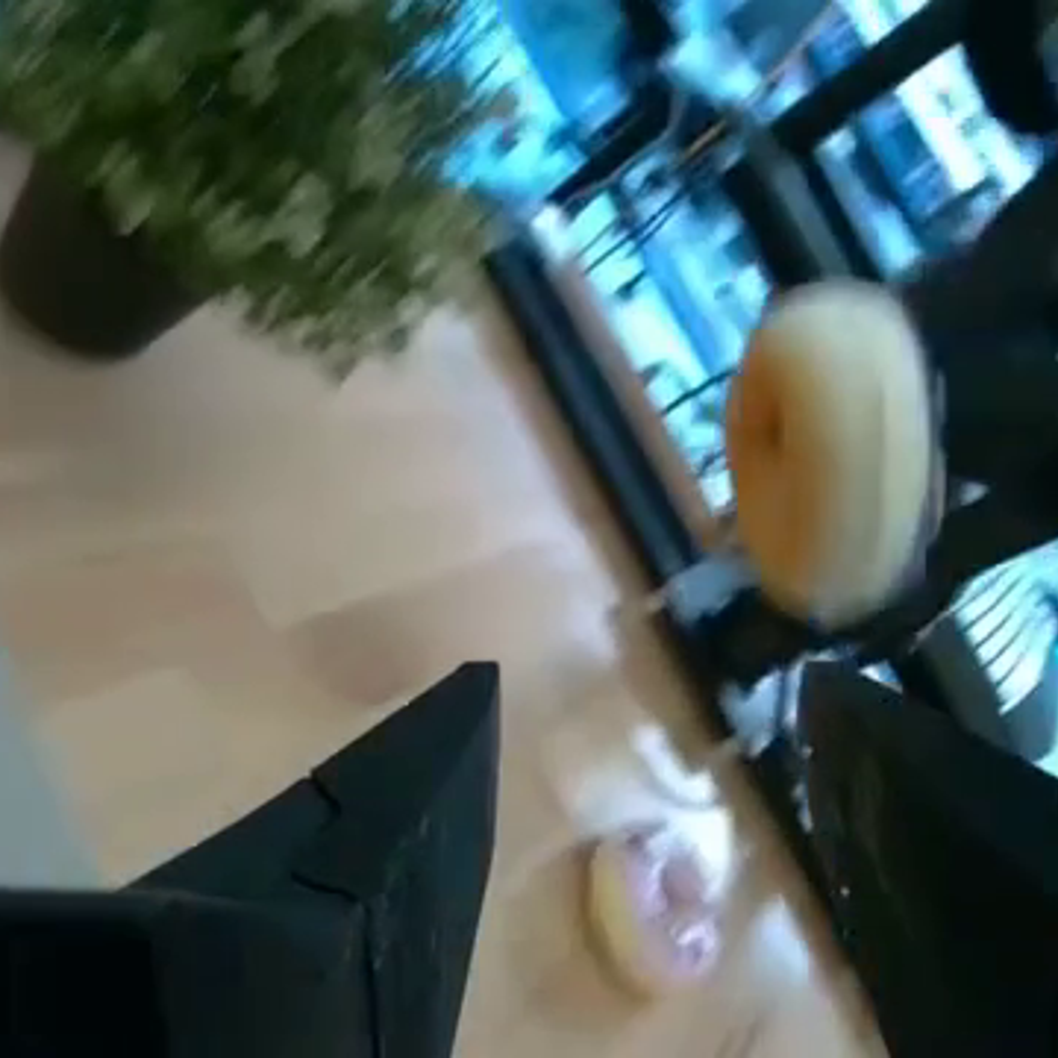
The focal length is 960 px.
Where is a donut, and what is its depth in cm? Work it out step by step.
Position in the image: (830, 395)
Edges: (816, 285), (850, 621)
Span in pixels = √((850 - 816)² + (621 - 285)²) = 338 px
Real span ≈ 5.0 cm
Distance from the camera = focal length · real span / span in pixels = 960 · 5.0 / 338 = 14.2 cm
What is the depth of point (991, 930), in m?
0.064
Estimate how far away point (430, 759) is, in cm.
7.8
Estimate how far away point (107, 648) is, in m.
0.334
